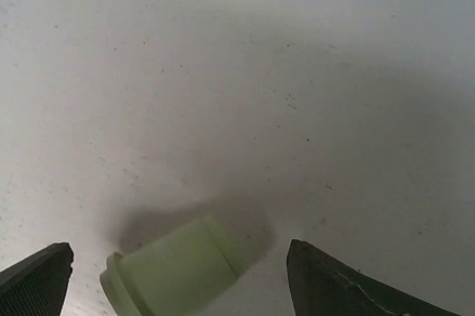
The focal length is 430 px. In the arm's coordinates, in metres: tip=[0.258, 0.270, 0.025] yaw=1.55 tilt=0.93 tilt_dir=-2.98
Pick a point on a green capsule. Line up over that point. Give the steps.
Green capsule: at (171, 278)
Going straight down, the gripper lands at: (163, 255)
Error right in the image ≈ 0.006 m
Error up in the image ≈ -0.006 m
Image right, in the arm's axes = (cos(yaw), sin(yaw)) = (cos(1.55), sin(1.55)) = (0.021, 1.000)
Image up, in the arm's axes = (-sin(yaw), cos(yaw)) = (-1.000, 0.021)
Move = error right × image right + error up × image up = 0.006 × (0.021, 1.000) + (-0.006) × (-1.000, 0.021) = (0.006, 0.006) m
New position = tip + move = (0.258, 0.270) + (0.006, 0.006) = (0.264, 0.276) m
Length of the move = √(0.006² + 0.006²) = 0.008 m
Already lined up (within 0.02 m)? 0.008 < 0.02, so yes
